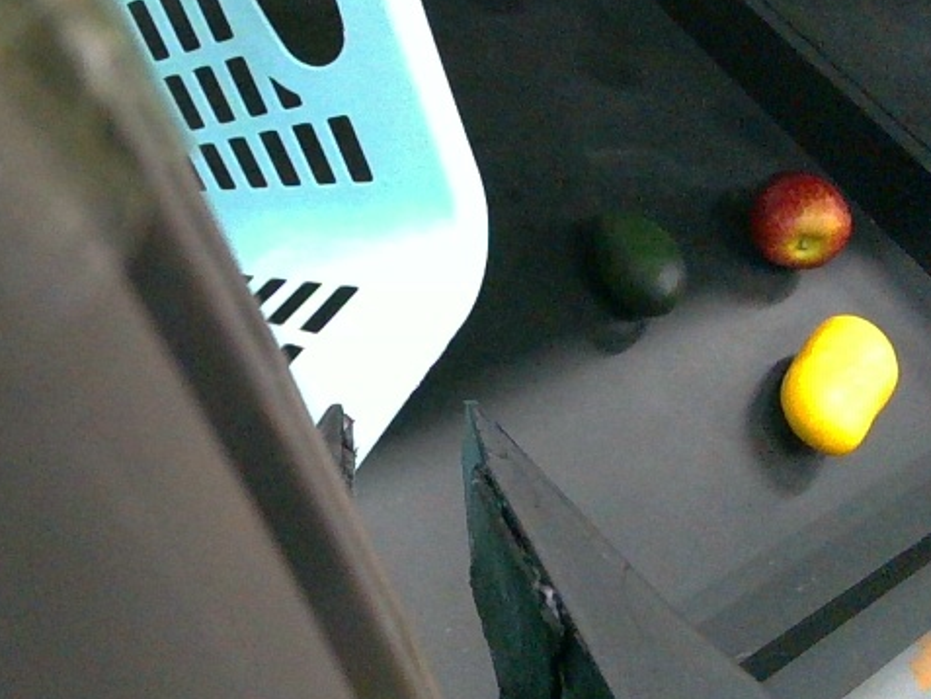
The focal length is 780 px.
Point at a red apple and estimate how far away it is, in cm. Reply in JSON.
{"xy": [799, 215], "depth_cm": 62.0}
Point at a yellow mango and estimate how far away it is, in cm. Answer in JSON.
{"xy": [838, 383], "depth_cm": 54.0}
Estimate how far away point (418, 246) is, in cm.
24.4
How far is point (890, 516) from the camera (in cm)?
52.8
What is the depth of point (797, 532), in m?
0.508
